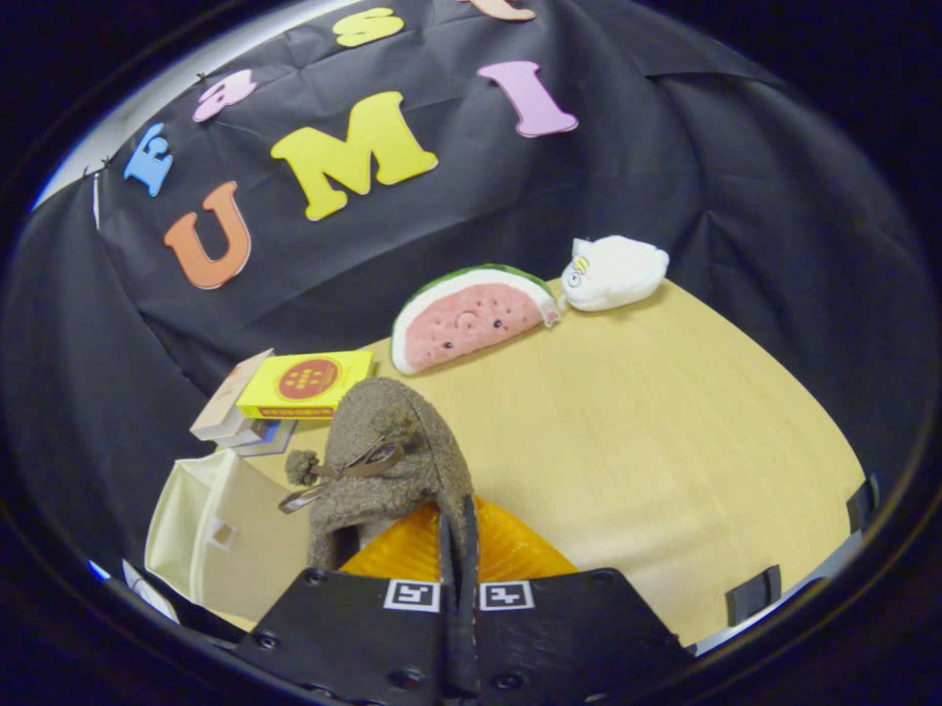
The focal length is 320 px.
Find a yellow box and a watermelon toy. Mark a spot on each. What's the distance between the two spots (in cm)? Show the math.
Yellow box: pixel (305, 383), depth ≈ 54.3 cm
Watermelon toy: pixel (472, 319), depth ≈ 52.2 cm
Gap in the image plane ≈ 34.3 cm
Depth gap = 54.3 - 52.2 = 2.1 cm
Distance = sqrt(gap in the image plane^2 + depth gap^2) = sqrt(34.3^2 + 2.1^2) = 34.4 cm
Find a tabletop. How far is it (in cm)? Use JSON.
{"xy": [678, 451], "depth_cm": 28.2}
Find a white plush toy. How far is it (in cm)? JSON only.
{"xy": [614, 273], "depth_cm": 47.4}
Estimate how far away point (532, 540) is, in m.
0.096
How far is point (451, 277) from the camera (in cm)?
53.3
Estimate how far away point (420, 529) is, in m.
0.107
